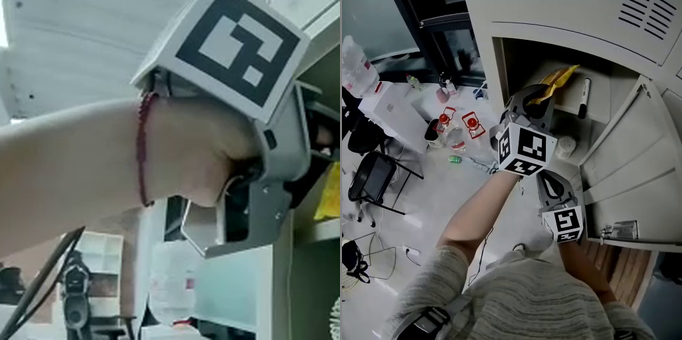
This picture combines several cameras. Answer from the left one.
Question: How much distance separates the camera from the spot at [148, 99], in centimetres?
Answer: 14.4 cm

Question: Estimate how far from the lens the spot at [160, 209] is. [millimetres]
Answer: 4147 mm

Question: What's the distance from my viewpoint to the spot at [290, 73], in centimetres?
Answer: 12.8 cm

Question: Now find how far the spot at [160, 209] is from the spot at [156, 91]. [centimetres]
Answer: 405.4 cm

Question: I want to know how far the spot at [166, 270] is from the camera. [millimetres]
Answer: 1314 mm

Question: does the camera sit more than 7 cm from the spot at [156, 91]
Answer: yes

